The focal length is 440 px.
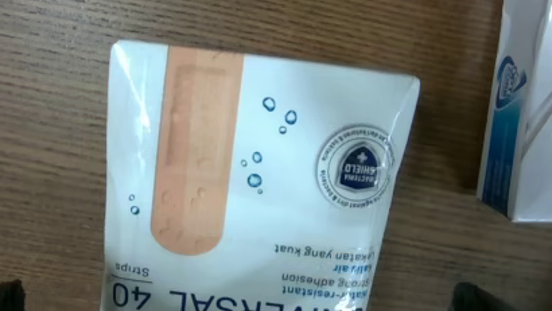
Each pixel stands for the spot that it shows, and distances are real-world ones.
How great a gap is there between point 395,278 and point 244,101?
9.8cm

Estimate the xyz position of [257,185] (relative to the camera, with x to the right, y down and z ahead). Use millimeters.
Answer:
(-5, 8, 114)

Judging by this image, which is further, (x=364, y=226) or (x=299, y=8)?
(x=299, y=8)

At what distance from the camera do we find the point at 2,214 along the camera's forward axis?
153 mm

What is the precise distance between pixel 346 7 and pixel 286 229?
0.078m

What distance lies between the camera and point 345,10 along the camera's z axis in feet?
0.484

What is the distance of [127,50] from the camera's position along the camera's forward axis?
10.6 centimetres

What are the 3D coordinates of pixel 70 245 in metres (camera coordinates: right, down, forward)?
(-0.077, 0.034, 0.157)

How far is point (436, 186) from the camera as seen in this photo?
161 mm

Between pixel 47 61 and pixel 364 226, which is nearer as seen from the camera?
pixel 364 226

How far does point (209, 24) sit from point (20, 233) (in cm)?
10.3

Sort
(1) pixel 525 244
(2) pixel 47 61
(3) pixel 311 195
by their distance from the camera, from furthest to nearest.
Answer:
(1) pixel 525 244 → (2) pixel 47 61 → (3) pixel 311 195

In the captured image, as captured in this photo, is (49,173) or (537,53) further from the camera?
(49,173)

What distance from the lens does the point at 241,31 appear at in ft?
0.481

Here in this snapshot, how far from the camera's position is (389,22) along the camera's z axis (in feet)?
0.489

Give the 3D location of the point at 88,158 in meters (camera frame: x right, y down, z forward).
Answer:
(-0.067, 0.001, 0.151)

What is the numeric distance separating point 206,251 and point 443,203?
3.61 inches

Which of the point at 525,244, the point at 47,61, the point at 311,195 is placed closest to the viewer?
the point at 311,195

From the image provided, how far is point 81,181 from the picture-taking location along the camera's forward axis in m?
0.153

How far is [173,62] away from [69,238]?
0.294ft

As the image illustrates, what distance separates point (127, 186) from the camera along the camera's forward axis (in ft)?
0.368

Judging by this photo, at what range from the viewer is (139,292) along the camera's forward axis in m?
0.118

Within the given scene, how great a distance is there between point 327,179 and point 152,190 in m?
0.045
